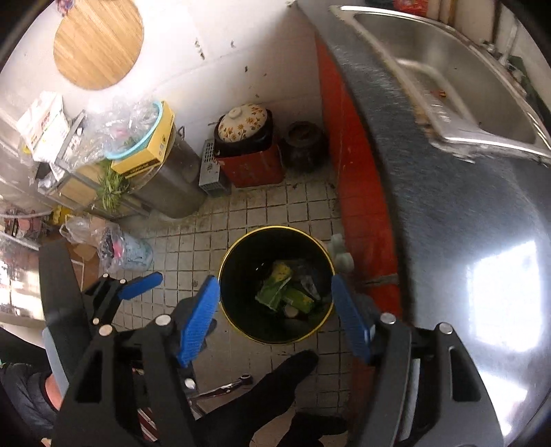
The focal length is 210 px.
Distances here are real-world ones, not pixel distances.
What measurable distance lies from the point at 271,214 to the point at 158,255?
0.705 meters

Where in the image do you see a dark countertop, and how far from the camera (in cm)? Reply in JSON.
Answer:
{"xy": [448, 224], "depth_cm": 12.5}

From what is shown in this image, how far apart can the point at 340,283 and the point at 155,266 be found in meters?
1.236

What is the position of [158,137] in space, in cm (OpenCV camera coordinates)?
(-47.1, -35.2, 69.7)

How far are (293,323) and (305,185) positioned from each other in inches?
26.45

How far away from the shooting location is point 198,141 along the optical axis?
1.060 metres

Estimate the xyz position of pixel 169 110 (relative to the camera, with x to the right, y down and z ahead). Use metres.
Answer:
(-0.493, -0.532, 0.778)

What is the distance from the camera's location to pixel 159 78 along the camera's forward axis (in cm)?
63.0

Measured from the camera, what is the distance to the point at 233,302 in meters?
0.467

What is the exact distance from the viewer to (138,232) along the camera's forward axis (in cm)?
118.4

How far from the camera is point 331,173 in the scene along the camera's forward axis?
3.322 ft

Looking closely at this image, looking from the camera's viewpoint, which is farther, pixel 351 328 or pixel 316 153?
pixel 316 153

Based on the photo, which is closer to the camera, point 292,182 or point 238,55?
point 238,55

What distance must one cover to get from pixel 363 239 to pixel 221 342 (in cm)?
81.1

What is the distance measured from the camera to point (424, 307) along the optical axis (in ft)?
0.375

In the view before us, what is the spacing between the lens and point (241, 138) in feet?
2.552

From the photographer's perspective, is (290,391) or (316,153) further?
(316,153)

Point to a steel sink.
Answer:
[448,69]

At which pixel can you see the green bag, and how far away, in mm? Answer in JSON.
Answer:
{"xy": [272, 292], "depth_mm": 579}

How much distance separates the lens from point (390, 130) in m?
0.160
